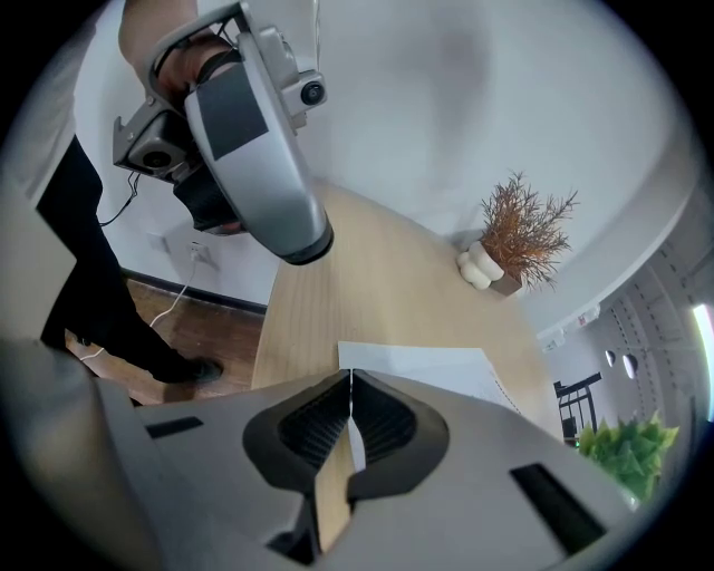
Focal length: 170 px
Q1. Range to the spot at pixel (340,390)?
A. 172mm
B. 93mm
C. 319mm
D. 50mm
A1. B.

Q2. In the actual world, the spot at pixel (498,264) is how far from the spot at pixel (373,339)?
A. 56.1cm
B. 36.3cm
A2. B.

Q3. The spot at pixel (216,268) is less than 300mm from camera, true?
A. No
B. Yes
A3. A.

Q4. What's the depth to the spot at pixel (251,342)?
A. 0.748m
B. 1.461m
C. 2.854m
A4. A.

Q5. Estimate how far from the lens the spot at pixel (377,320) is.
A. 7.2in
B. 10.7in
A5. A.

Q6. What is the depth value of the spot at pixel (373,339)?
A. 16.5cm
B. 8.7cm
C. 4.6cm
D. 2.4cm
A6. A.

